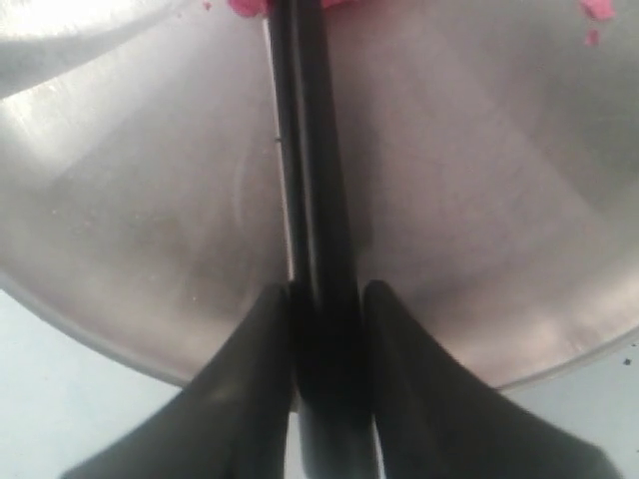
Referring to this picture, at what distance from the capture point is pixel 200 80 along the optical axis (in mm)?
129

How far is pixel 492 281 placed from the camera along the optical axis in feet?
0.444

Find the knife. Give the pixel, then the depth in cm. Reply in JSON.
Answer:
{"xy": [306, 150], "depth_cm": 12.1}

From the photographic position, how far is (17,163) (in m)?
0.133

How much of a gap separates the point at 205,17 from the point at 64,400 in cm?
12.4

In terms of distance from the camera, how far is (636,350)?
14.5 centimetres

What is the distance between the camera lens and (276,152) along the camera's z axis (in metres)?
0.131

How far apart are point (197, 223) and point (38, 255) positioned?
0.146 feet

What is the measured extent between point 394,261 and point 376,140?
3.4 centimetres

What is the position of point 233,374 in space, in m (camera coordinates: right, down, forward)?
(-0.014, 0.026, 0.082)

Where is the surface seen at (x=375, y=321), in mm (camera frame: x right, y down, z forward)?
(11, 21, 98)

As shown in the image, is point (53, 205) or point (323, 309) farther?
point (53, 205)

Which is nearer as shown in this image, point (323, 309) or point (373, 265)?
point (323, 309)

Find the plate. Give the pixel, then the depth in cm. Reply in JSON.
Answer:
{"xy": [129, 201], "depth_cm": 13.5}

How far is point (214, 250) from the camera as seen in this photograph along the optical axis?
5.39 inches

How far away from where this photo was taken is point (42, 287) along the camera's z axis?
13.8cm

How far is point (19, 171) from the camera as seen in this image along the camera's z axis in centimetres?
13.3

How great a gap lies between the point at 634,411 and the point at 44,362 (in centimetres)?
18.0
